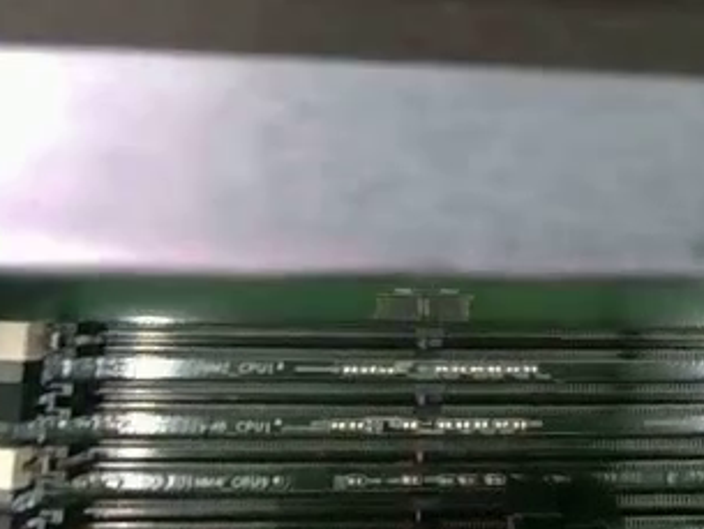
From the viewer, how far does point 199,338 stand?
175 millimetres

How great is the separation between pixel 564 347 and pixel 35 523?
0.315ft

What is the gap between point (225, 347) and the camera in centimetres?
17.7

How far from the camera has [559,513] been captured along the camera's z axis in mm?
171

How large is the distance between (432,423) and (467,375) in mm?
11

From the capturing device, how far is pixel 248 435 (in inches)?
6.99

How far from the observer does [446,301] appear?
177 mm

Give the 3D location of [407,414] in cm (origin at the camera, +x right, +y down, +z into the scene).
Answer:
(1.1, 2.8, 17.6)

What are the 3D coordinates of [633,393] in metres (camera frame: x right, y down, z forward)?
(0.054, 0.025, 0.174)

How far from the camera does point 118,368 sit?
0.584 ft

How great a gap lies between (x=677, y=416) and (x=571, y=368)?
0.075ft

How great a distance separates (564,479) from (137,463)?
0.078m

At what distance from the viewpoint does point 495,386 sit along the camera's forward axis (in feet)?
0.576

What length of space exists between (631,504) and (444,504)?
0.116 ft

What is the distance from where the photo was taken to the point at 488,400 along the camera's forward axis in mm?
175

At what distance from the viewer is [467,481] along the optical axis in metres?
0.175

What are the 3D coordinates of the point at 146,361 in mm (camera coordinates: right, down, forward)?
(-37, 17, 178)
